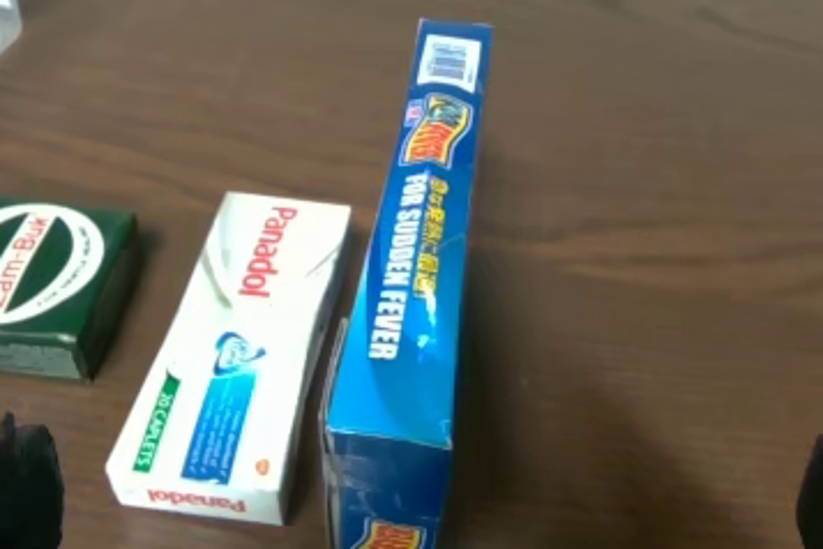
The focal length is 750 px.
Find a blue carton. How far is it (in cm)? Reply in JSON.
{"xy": [393, 381], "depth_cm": 15.4}
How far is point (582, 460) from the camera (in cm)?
26.2
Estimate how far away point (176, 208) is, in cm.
32.3
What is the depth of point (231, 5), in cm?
45.1
